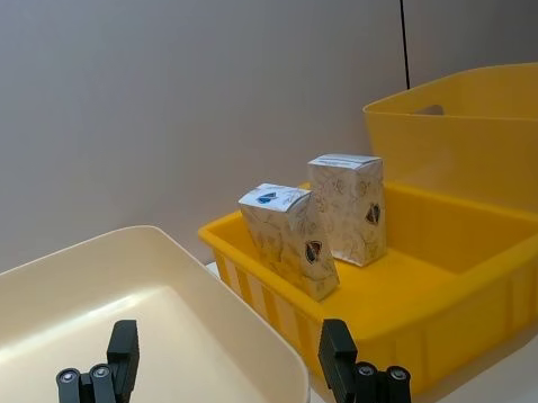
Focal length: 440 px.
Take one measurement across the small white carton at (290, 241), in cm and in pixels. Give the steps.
Real size: about 6.0 cm
Edges: (259, 252), (323, 231)
Size in the image = sqrt((323 - 259)^2 + (252 - 231)^2) = 67 px
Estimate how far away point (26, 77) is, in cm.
40.2
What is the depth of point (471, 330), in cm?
27.6
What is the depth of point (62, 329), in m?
0.462
